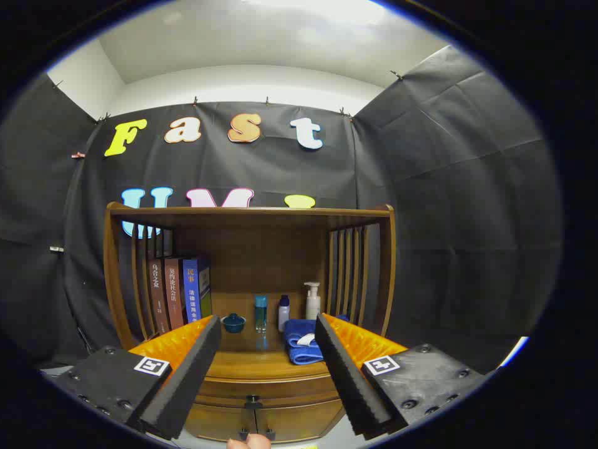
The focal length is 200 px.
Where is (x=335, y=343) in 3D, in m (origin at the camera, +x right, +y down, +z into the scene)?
(0.023, 0.076, 0.096)

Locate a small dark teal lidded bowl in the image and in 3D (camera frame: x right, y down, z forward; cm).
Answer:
(232, 323), at (-17.9, 32.0, 49.0)

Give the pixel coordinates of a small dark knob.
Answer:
[254,399]

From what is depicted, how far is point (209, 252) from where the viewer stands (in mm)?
604

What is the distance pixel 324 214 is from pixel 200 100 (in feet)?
5.005

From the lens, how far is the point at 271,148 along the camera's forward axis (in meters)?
1.114

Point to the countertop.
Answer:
(250, 361)

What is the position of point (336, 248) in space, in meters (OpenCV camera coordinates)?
(0.124, 0.088, 0.656)

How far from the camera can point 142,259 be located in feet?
1.243

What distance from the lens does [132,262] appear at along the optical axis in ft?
1.089

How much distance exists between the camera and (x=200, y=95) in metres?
1.148

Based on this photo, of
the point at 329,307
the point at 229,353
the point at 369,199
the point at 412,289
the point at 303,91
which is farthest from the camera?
the point at 303,91

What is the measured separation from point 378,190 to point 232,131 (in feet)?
3.114

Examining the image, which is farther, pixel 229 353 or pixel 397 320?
pixel 397 320

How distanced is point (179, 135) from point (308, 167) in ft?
2.714

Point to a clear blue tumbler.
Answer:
(261, 313)

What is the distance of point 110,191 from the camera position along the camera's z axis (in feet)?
2.564

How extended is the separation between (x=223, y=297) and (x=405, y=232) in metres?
0.843

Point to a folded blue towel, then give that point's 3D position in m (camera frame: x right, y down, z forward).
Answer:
(301, 343), at (0.015, 0.289, 0.367)

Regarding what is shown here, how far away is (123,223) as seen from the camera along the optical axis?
77.2 centimetres

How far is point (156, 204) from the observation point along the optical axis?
87.9 cm

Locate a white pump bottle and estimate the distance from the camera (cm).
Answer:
[313,301], 56.2 cm

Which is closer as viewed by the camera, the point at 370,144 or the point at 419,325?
the point at 419,325
